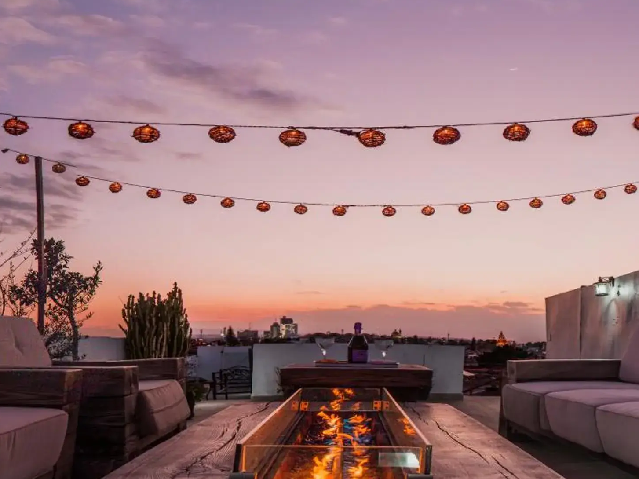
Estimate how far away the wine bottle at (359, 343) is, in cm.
511.3
